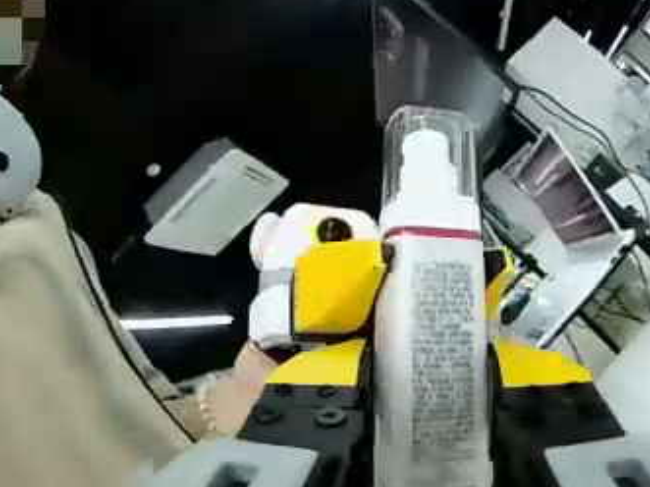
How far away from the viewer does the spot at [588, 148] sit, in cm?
366.2 cm, roughly.
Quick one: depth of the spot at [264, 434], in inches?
Roughly 3.1 in from the viewpoint.
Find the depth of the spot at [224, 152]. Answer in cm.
257.1 cm from the camera.
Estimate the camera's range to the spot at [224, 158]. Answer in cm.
Depth: 257.1 cm.
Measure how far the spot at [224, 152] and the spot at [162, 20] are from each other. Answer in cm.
Around 95.9 cm.
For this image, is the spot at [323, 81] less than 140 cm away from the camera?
no
